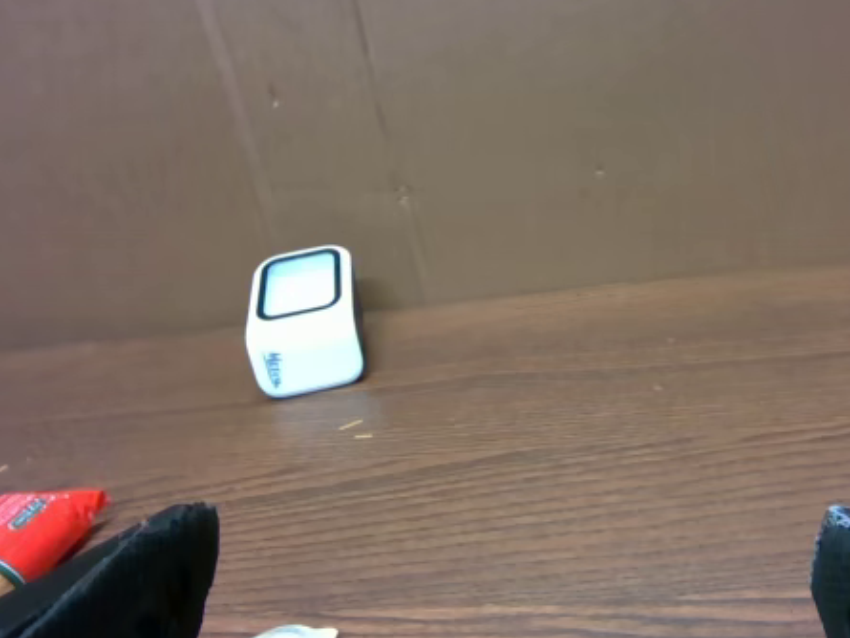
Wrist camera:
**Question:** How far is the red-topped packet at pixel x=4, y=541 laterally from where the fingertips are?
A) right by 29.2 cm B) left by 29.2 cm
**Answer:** B

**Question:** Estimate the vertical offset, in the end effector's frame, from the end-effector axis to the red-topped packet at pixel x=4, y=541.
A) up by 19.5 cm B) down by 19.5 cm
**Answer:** B

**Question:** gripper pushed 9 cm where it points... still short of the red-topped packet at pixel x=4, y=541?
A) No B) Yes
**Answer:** B

